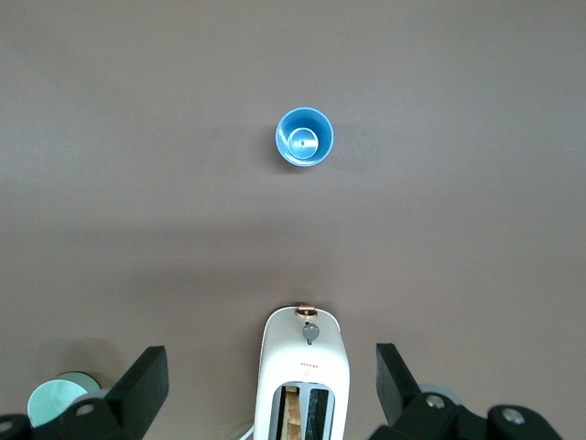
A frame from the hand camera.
So is point (556, 258) further from the camera than 100cm, would you say?
1. Yes
2. No

2

So is point (237, 187) further from the camera than 90cm, would you say?
1. No
2. Yes

1

So is the toaster at (305, 377) further from the camera than 90cm, would you say?
1. No
2. Yes

1

So is point (203, 369) further from the camera than 100cm, would you say?
1. Yes
2. No

2

